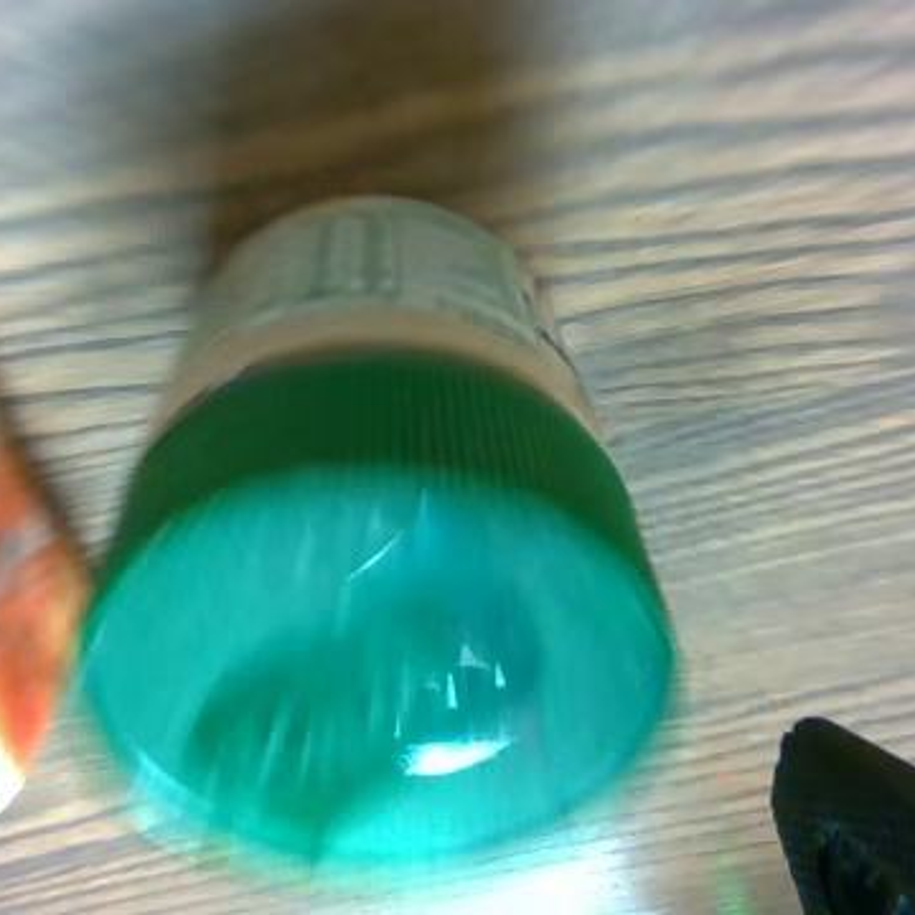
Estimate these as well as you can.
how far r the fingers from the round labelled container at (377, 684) About 1.4 centimetres.
